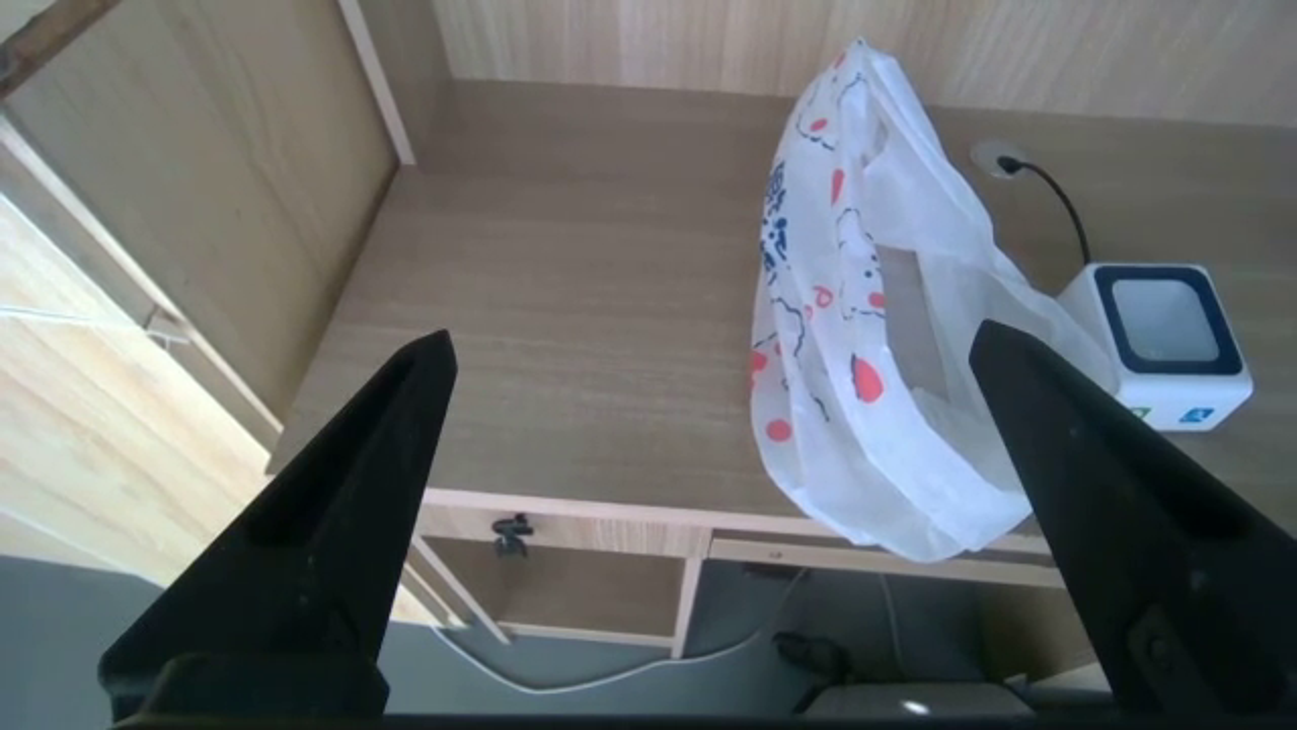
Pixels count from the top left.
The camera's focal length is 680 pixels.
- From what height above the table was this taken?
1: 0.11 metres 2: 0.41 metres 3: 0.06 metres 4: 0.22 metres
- 2
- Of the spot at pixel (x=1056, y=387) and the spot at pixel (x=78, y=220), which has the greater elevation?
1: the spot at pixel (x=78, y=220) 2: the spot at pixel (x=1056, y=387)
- 2
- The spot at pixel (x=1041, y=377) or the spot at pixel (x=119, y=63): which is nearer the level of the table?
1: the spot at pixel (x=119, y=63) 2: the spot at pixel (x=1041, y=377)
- 1
